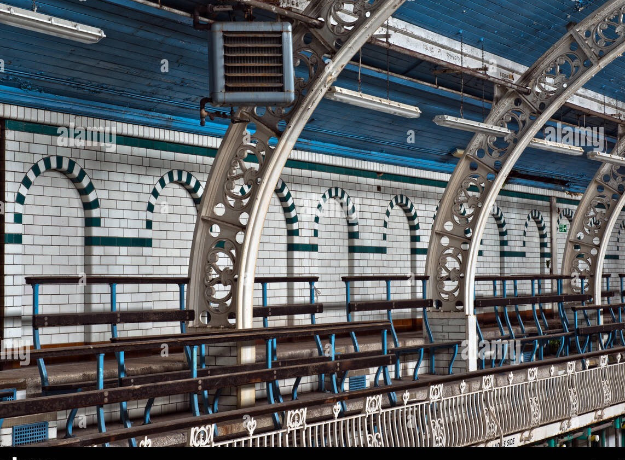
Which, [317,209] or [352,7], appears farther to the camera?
[317,209]

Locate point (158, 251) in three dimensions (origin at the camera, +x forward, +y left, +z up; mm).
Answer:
(10859, 2279, -324)

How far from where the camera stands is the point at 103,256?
33.1 feet

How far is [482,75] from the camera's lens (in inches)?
415

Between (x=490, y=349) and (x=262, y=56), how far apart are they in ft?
24.5

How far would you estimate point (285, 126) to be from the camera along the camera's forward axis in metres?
8.26

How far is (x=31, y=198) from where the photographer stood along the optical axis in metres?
9.42

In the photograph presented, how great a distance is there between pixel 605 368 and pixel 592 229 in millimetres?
4991

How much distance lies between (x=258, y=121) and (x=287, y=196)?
4.47 m

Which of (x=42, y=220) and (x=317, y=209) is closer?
(x=42, y=220)

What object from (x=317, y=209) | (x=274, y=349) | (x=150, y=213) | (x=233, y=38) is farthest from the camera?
(x=317, y=209)

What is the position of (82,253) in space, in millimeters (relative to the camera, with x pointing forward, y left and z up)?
(9988, 3117, -320)

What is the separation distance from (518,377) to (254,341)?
5002mm

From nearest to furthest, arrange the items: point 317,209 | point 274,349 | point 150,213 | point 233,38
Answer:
point 233,38
point 274,349
point 150,213
point 317,209

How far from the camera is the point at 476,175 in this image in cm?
1226

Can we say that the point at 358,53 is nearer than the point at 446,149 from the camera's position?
Yes

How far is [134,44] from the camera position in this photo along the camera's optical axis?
8.72m

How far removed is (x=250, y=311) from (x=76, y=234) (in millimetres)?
3015

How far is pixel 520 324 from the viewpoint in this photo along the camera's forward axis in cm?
1325

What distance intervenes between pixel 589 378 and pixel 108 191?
25.0 ft

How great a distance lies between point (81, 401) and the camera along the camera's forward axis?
557 cm

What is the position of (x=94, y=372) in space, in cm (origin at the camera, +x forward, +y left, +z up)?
(764, 226, -148)

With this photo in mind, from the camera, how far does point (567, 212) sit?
20.6m
